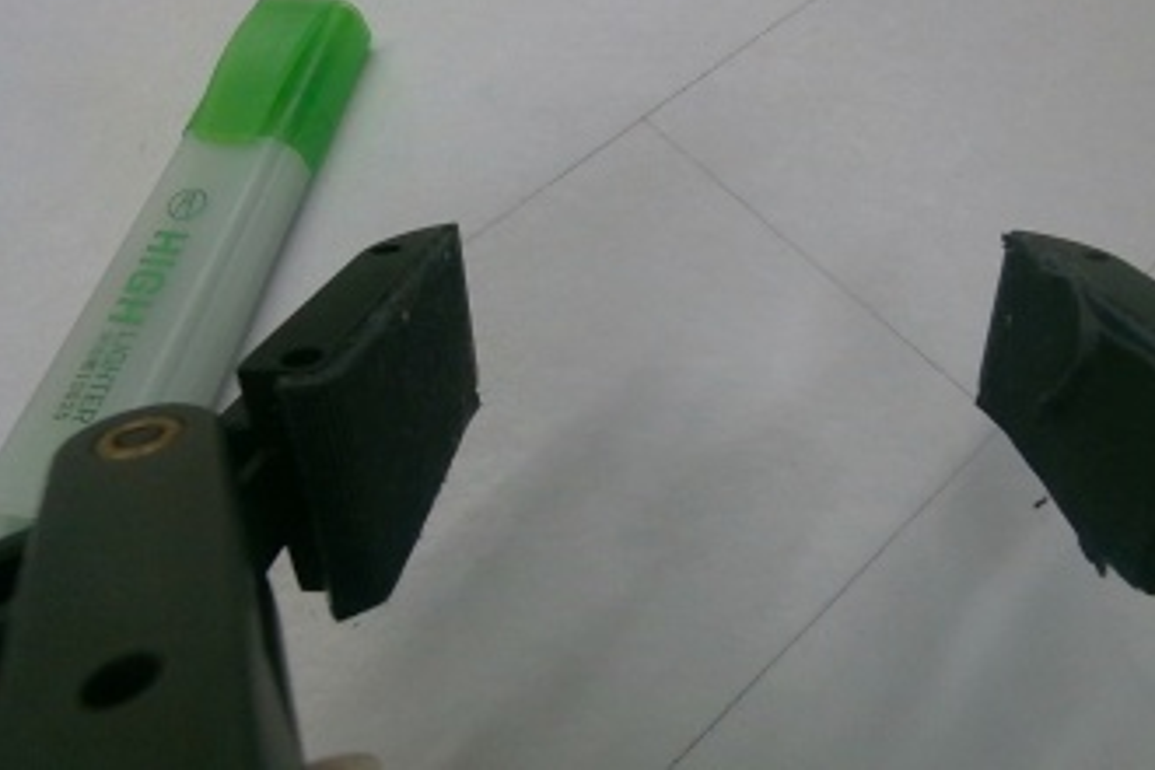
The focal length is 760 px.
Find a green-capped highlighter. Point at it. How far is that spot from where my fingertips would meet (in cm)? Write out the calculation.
Where the fingertips would meet: at (712, 317), depth ≈ 10.8 cm
Green-capped highlighter: at (152, 344), depth ≈ 12.4 cm
Ahead = object depth − fingertip depth = 12.4 − 10.8 = 1.6 cm
Right of the fingertips ≈ -9.2 cm
Down from the fingertips ≈ 0.4 cm
Straight-line distance = √(ahead² + right² + down²) = √(1.6² + (-9.2)² + 0.4²) = 9.3 cm
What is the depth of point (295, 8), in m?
0.16
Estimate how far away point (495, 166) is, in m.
0.16
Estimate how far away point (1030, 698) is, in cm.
11.0
